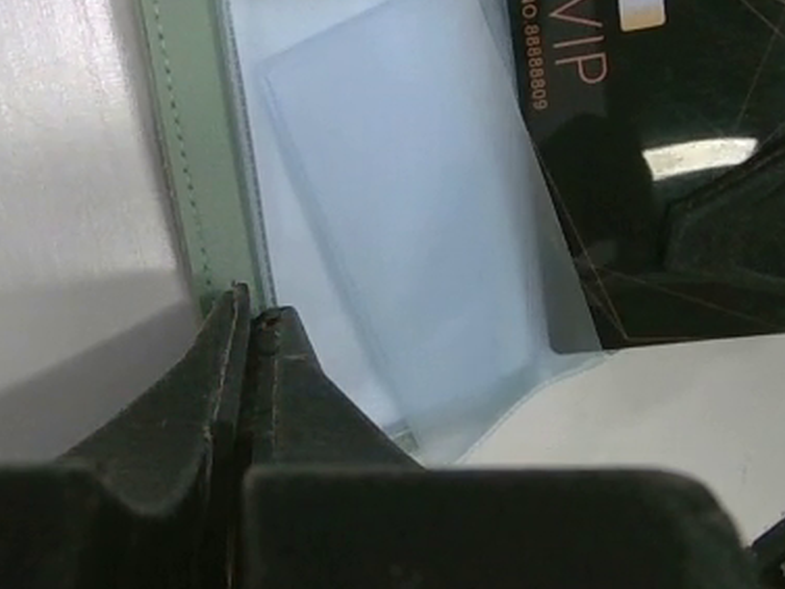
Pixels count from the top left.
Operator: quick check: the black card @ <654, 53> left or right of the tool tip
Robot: That's right.
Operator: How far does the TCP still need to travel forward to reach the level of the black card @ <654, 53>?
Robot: 5.3 centimetres in the pointing direction.
